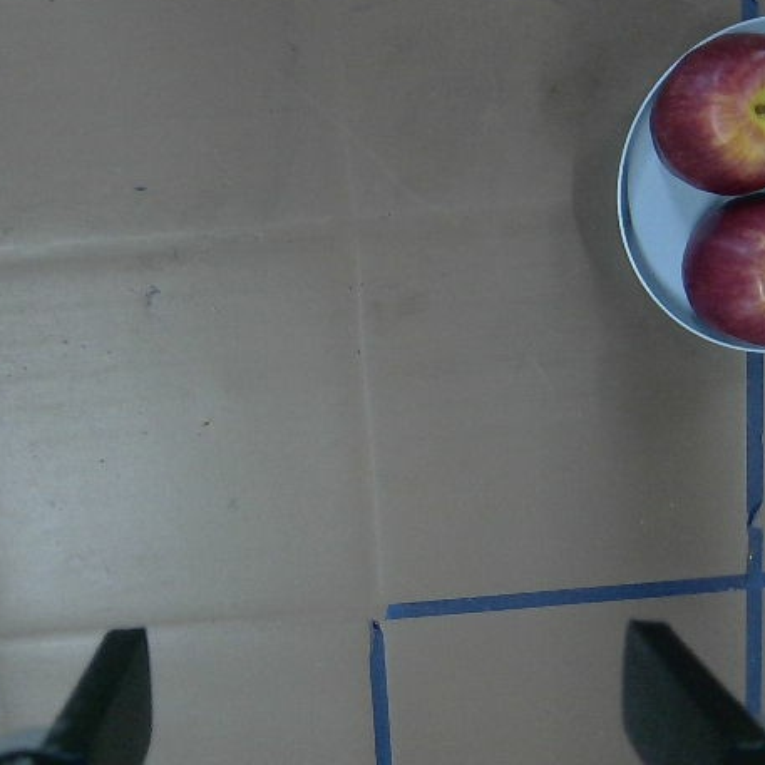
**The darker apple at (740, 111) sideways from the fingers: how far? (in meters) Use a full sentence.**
The horizontal offset in the image from the tool tip to the darker apple at (740, 111) is 0.184 meters to the right.

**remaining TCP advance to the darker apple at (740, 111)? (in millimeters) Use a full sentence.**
For the fingertips to be even with the darker apple at (740, 111), the arm must advance 228 millimeters.

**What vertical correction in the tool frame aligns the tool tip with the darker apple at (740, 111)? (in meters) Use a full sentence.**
The TCP, moving up or down in the gripper frame to center on the darker apple at (740, 111), needs to go 0.156 meters up.

